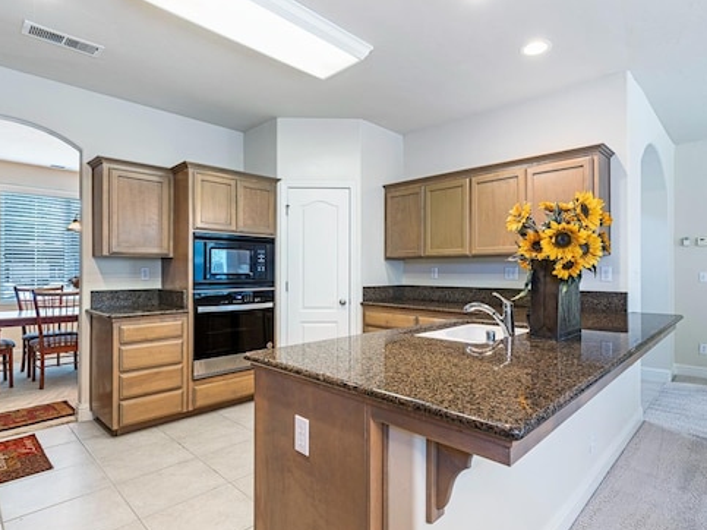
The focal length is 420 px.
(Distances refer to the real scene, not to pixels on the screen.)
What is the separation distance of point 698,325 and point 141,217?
5935 millimetres

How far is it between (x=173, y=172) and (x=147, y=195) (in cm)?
32

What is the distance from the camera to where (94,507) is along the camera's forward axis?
2.30m

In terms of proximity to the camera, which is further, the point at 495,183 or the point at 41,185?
the point at 41,185

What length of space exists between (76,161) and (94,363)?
373cm

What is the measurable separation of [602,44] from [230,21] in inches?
92.5

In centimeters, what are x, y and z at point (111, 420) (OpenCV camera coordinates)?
(-180, 118, 326)

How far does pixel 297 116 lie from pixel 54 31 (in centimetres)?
191

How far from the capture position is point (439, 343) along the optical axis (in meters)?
1.77

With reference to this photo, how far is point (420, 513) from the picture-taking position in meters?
1.15

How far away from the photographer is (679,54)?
274 centimetres

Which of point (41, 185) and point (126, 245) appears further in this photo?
point (41, 185)

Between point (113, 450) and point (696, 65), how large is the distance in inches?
197

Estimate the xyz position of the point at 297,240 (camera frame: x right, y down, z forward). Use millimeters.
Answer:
(-540, -238, 4235)

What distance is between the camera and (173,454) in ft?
9.63

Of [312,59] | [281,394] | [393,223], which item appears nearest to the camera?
[281,394]

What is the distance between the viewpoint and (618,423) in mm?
2706

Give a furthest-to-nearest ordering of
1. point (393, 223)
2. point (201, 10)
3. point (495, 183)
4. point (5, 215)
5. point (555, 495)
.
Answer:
point (5, 215) → point (393, 223) → point (495, 183) → point (201, 10) → point (555, 495)

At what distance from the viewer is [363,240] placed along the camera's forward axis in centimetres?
429

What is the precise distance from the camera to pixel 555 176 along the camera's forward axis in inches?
123

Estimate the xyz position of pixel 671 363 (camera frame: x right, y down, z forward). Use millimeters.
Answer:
(3629, 1127, 4437)

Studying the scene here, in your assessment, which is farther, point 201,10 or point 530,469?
point 201,10

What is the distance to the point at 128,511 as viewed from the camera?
2.24 m
